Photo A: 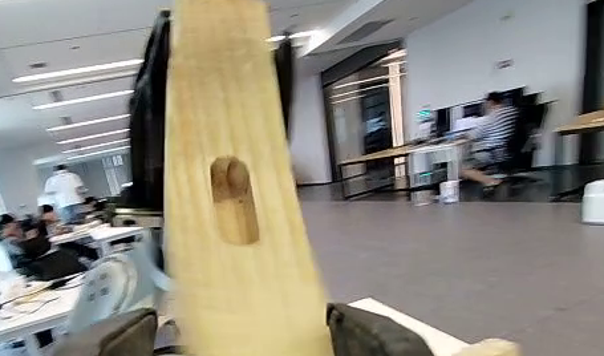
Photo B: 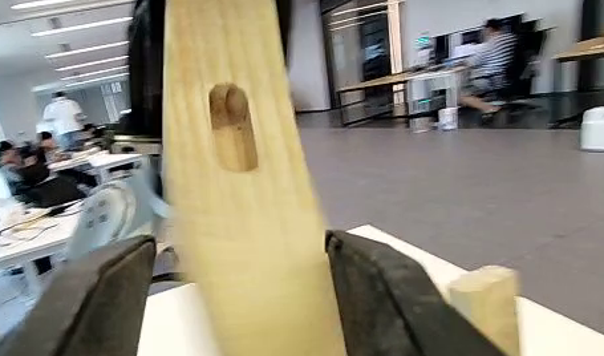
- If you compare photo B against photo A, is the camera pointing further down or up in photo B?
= down
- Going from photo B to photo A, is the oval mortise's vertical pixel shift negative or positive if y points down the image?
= positive
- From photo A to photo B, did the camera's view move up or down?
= down
